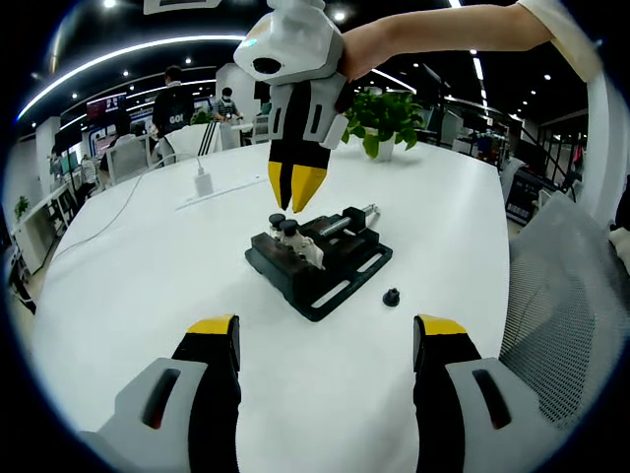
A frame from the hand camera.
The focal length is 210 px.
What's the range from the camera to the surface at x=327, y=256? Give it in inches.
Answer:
Approx. 8.2 inches
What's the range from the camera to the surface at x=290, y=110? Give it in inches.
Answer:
Approx. 6.8 inches
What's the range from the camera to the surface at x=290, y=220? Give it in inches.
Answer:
Approx. 8.4 inches
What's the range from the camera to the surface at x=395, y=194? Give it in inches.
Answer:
Approx. 18.3 inches
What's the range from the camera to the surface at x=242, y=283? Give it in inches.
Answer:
Approx. 8.7 inches
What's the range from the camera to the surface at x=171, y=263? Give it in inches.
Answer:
Approx. 9.2 inches
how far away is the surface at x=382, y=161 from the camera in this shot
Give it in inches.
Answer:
Approx. 29.9 inches
